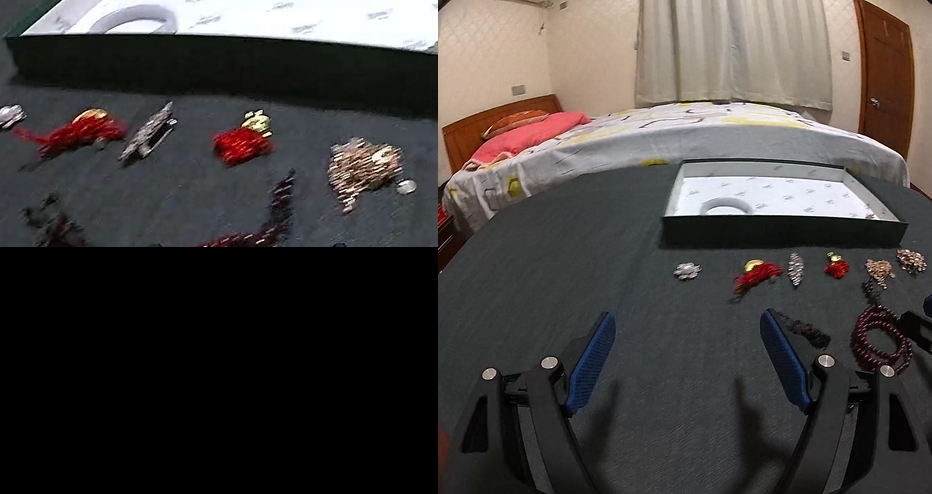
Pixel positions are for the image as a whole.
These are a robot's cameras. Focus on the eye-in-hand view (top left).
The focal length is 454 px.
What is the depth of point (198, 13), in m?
0.340
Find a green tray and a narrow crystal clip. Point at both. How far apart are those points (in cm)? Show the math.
Green tray: at (263, 83), depth ≈ 24.8 cm
Narrow crystal clip: at (148, 131), depth ≈ 22.5 cm
Gap in the image plane ≈ 6.5 cm
Depth gap = 24.8 - 22.5 = 2.3 cm
Straight-line distance = √(gap in the image plane² + depth gap²) = √(6.5² + 2.3²) = 6.9 cm
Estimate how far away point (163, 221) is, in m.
0.190
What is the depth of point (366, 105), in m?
0.237
